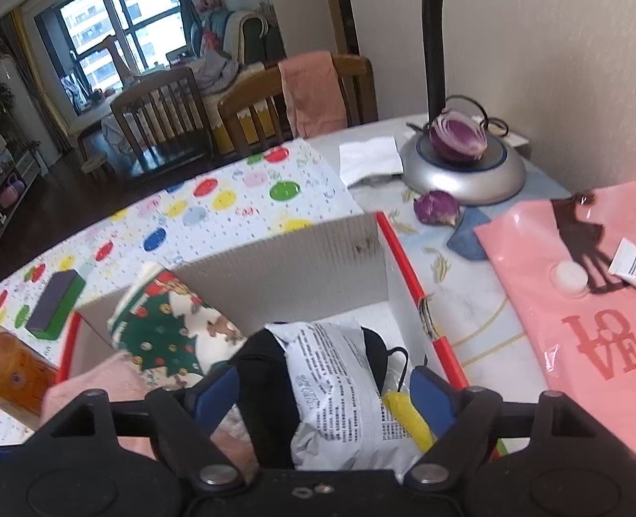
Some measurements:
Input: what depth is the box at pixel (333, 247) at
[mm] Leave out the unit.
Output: 279
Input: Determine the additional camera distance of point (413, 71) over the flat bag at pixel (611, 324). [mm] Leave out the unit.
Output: 500
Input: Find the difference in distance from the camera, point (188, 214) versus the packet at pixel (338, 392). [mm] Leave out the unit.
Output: 331
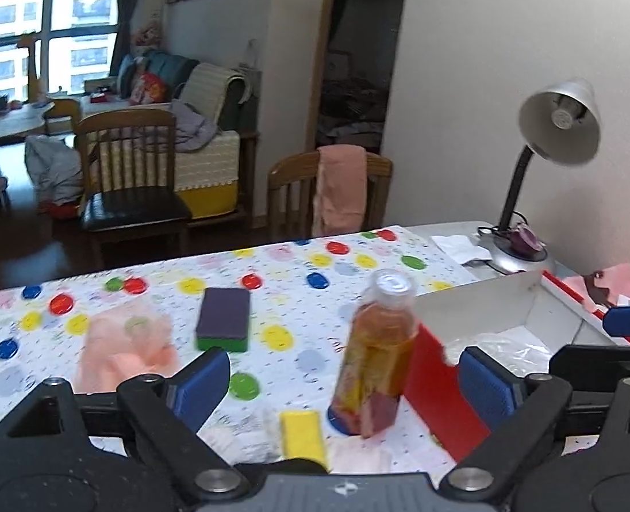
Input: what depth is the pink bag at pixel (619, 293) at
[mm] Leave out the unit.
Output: 711
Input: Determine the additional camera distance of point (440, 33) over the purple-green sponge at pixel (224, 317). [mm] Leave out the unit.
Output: 517
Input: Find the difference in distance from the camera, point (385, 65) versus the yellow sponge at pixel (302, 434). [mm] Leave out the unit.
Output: 3208
